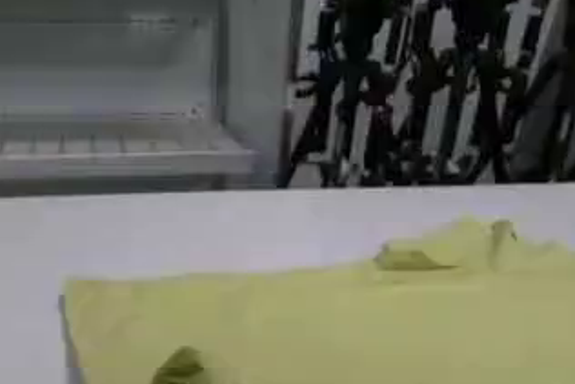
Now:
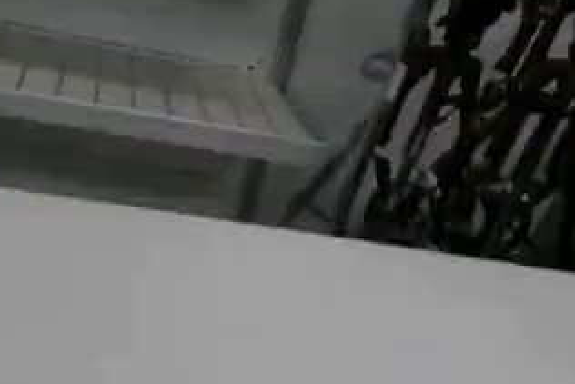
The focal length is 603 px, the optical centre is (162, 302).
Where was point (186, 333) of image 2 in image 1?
[117, 250]
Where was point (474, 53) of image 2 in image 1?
[370, 57]
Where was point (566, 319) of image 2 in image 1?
[423, 210]
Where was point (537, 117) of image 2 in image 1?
[444, 97]
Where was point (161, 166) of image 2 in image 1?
hidden
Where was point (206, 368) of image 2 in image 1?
[129, 263]
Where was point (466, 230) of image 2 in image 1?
hidden
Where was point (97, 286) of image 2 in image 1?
[53, 236]
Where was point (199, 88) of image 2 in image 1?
[149, 133]
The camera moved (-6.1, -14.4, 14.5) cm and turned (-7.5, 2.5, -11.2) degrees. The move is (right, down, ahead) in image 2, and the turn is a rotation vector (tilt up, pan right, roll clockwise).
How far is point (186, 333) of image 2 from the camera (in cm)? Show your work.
Same point in image 1: (117, 250)
Lens distortion: small
With the camera's turn undone = (117, 250) rotated by (7.5, -2.5, 11.2) degrees = (108, 159)
Shift in y = 159 - 333 = -174 px
Pixels from centre = 159 - 302 = -143 px
Depth = (focal length * move down - pixels from centre * move ahead) / shift = (603 * (-14.4) - (-143) * 14.5) / (-174) = (-8683.2 - (-2073.5)) / (-174) = -6609.7 / (-174) = 38.0 cm
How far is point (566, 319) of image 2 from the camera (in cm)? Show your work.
Same point in image 1: (423, 210)
Lens distortion: small
With the camera's turn undone = (423, 210) rotated by (7.5, -2.5, 11.2) degrees = (419, 181)
Shift in x = 419 - 566 = -147 px
Pixels from centre = 419 - 162 = 257 px
Depth = (focal length * move right - pixels from centre * move ahead) / shift = (603 * (-6.1) - 257 * 14.5) / (-147) = (-3678.3 - 3726.5) / (-147) = -7404.8 / (-147) = 50.4 cm
